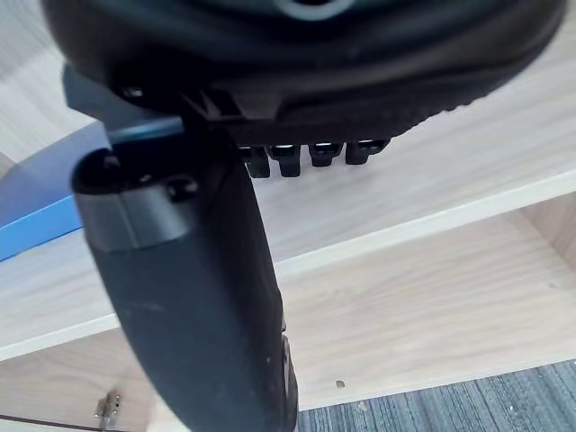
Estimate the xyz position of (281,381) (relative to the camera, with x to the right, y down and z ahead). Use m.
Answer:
(-0.003, 0.044, 0.074)

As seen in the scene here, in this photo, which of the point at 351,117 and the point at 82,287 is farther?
the point at 82,287

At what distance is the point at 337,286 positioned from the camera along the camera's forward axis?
1.819 ft

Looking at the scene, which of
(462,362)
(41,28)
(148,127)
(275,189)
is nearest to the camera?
(148,127)

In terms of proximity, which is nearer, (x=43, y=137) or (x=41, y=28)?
(x=41, y=28)

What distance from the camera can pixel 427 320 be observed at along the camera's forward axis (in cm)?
46.7

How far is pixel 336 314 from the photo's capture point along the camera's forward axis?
52.6cm

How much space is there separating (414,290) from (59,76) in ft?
2.162

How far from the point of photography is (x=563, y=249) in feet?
1.307

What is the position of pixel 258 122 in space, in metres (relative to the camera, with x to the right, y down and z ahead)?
(-0.008, -0.022, 0.062)

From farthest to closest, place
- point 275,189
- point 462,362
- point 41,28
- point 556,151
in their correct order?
point 462,362, point 41,28, point 275,189, point 556,151

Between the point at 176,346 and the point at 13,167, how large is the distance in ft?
2.003

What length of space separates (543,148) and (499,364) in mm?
401

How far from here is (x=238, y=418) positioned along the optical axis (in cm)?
6.2

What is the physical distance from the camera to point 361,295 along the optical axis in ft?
1.735

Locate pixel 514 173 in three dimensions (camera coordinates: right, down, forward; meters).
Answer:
(0.120, -0.025, 0.147)

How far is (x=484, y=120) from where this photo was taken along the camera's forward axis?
17.7cm

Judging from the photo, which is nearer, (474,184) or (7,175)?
(474,184)

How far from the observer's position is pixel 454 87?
0.172ft

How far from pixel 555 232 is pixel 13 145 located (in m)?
0.868

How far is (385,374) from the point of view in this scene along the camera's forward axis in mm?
446

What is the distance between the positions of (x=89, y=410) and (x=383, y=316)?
539mm

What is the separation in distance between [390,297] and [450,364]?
0.133 metres
